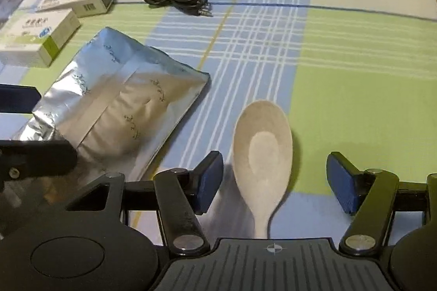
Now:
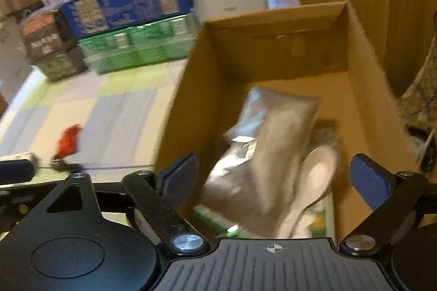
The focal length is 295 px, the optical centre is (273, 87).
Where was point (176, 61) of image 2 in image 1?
out of view
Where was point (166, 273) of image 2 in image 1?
on the gripper
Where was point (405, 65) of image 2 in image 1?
out of view
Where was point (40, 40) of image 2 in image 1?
out of view
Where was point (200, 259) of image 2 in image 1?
on the gripper
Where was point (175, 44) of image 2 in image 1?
out of view
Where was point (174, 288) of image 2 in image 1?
on the gripper
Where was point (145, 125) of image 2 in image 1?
out of view
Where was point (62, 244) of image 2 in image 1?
on the gripper
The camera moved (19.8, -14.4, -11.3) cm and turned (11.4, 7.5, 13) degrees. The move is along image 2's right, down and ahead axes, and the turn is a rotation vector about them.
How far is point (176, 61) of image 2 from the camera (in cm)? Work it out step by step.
In image 1: out of view, so can't triangulate
Estimated depth: about 57.8 cm
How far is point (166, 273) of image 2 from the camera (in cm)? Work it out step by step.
In image 1: it moves with the camera, so can't triangulate
Estimated depth: about 4.4 cm
